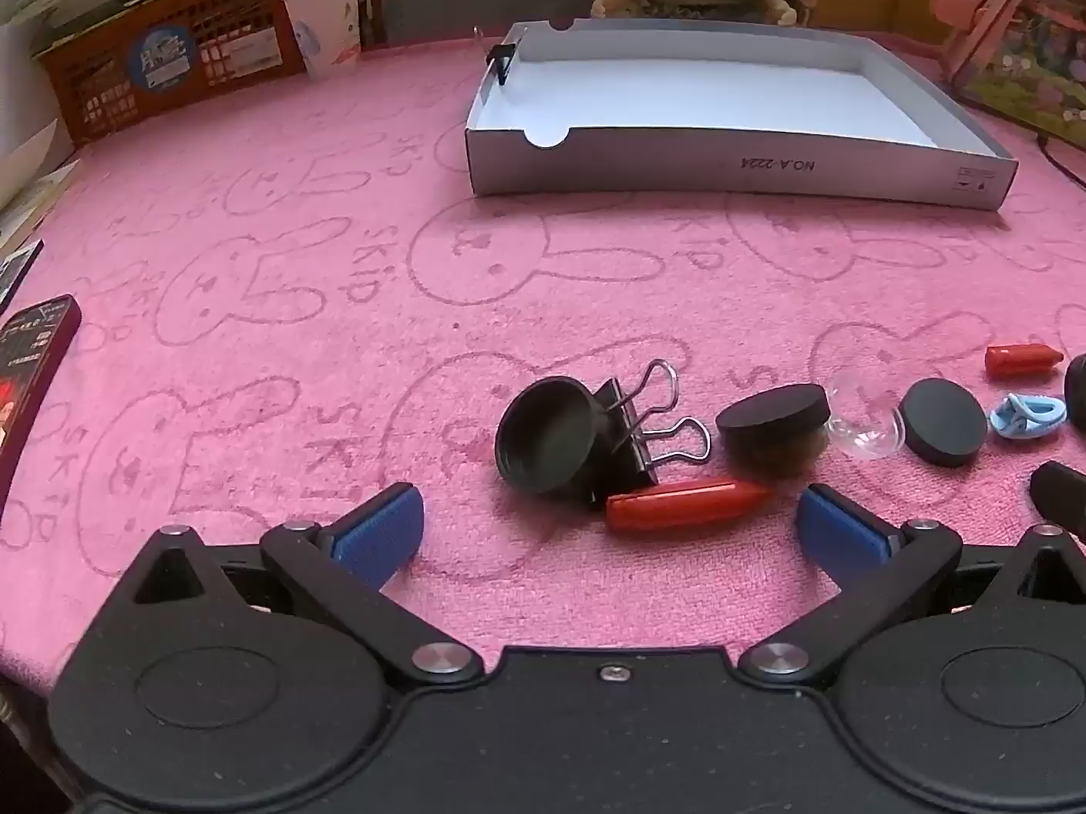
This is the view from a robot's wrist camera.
### If a robot wrongly reported which side of the black disc near <772, 415> the black cap near <545, 435> is on, what did it report, left or right?
(A) right
(B) left
(A) right

### If the image were rotated by 180 degrees, would the black cap near <545, 435> lie to the right or left of the black disc near <772, 415>?
(A) right
(B) left
(A) right

